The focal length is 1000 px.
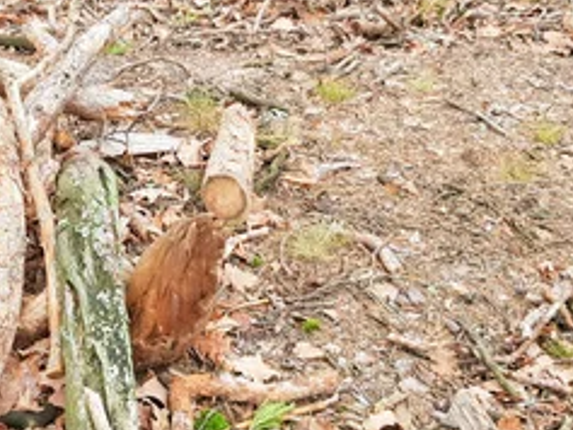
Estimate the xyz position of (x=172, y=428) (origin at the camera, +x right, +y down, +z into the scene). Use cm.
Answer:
(-45, 84, 390)

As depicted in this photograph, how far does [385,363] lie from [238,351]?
65cm

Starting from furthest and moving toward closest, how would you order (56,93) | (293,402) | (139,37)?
(139,37) > (56,93) > (293,402)

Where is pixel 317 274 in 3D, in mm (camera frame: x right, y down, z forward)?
(148, 291, 4962)

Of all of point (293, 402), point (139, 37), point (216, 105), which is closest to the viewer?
point (293, 402)

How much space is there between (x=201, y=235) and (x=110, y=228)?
67cm

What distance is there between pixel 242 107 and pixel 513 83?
1.93 m

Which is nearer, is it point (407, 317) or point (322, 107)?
point (407, 317)

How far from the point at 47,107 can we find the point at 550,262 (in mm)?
2645

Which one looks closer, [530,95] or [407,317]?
[407,317]

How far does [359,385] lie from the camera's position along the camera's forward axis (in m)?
4.35

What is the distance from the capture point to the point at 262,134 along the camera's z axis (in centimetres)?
610

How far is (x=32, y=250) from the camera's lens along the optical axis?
455 centimetres

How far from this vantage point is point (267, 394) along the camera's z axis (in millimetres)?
4156

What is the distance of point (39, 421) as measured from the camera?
3819 millimetres

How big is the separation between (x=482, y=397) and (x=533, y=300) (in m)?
0.78

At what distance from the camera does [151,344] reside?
4.10 meters

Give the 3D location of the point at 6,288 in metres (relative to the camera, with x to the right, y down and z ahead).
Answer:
(-1.14, 0.30, 3.95)

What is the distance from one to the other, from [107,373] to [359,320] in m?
1.39

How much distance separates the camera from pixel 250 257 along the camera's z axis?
5019mm

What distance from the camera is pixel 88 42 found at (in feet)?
17.6

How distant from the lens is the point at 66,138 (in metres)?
5.53

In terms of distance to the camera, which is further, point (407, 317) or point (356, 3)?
point (356, 3)
